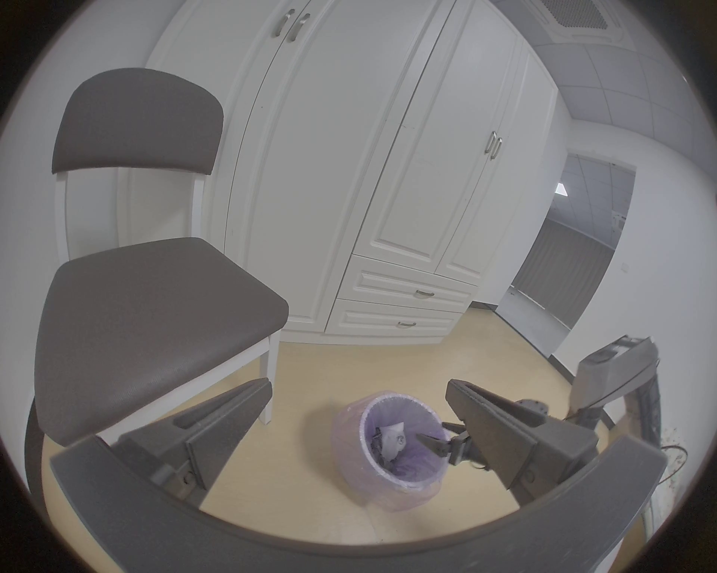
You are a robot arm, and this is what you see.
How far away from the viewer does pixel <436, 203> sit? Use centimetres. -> Approximately 63.9 cm.
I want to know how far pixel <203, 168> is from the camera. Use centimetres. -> Approximately 33.1 cm.
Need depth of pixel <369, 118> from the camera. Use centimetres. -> Approximately 43.2 cm.
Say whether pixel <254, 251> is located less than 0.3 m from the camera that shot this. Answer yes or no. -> No.
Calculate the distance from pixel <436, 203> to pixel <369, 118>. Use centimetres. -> Approximately 36.8 cm.
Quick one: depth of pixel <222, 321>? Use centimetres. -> Approximately 22.0 cm.
